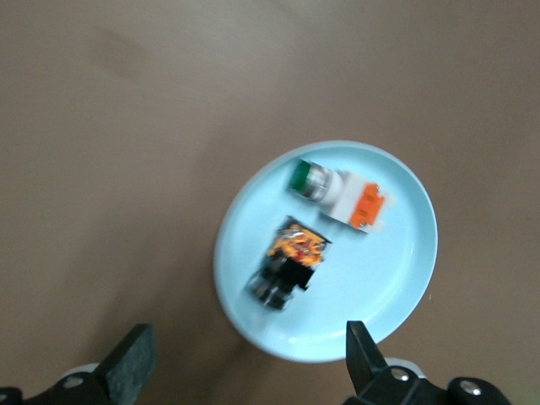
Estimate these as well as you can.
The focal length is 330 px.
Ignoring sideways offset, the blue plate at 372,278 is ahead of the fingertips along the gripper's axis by 5 inches.
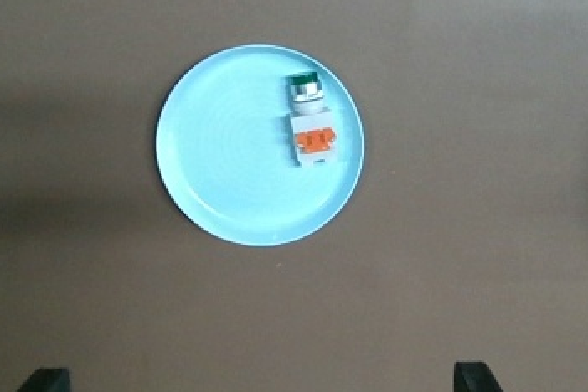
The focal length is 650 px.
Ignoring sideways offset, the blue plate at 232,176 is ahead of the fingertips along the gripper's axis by 17 inches.
